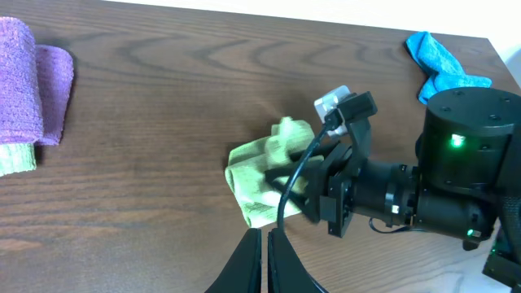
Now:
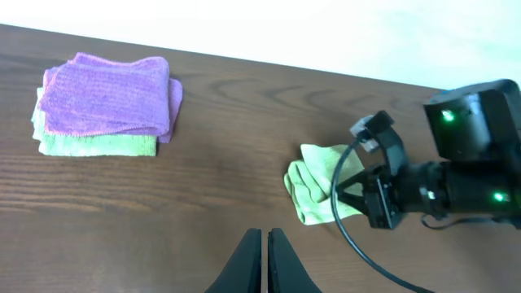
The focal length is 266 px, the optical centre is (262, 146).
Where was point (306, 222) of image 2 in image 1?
[252, 224]
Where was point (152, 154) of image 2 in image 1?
[30, 168]
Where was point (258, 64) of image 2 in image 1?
[186, 12]
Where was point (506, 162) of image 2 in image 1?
moved
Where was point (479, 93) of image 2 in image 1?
moved
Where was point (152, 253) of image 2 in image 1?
out of view
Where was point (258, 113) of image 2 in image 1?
[188, 84]
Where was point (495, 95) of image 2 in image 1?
moved
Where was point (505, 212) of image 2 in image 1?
moved
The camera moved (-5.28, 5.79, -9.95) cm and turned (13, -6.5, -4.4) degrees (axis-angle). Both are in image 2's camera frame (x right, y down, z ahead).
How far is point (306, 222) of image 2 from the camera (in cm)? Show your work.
Same point in image 1: (252, 224)
Lens distortion: small
With the camera's turn undone = (252, 224) rotated by (-13, 6.5, 4.4) degrees = (274, 296)
Parallax in y = 296 - 222 = 74 px
Pixels from centre = 296 - 146 = 150 px
Depth = (focal length · move down - pixels from centre · move ahead) / parallax = (266 · 5.79 - 150 · (-9.95)) / 74 = (1540.14 - (-1492.5)) / 74 = 3032.64 / 74 = 41.0 cm
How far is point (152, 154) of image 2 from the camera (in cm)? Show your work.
Same point in image 1: (30, 168)
Lens distortion: small
With the camera's turn undone = (30, 168) rotated by (-13, 6.5, 4.4) degrees = (68, 210)
Parallax in x = 68 - 152 = -84 px
Pixels from centre = 68 - 262 = -194 px
Depth = (focal length · move right - pixels from centre · move ahead) / parallax = (266 · (-5.28) - (-194) · (-9.95)) / (-84) = (-1404.48 - 1930.3) / (-84) = -3334.78 / (-84) = 39.7 cm
